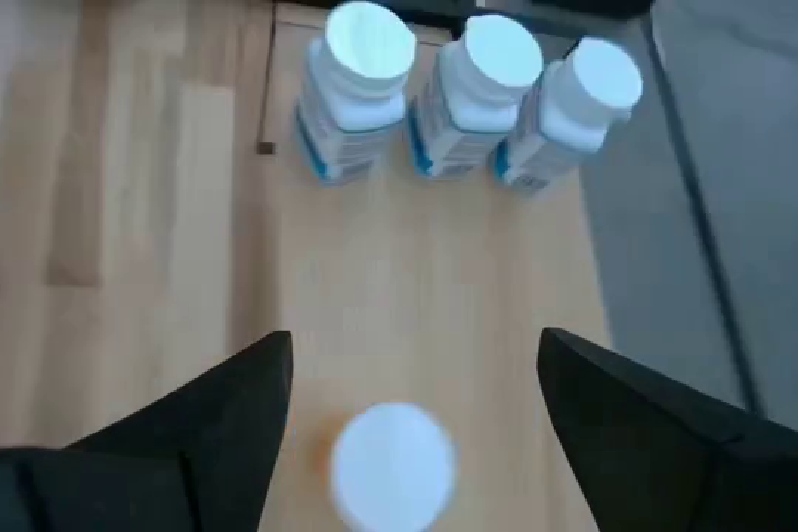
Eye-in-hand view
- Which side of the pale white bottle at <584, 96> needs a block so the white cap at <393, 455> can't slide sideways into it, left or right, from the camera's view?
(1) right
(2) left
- (2) left
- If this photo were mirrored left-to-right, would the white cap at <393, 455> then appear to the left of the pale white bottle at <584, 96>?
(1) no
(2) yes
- (1) no
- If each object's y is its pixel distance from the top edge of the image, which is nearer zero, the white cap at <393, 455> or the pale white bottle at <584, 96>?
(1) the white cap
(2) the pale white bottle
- (2) the pale white bottle
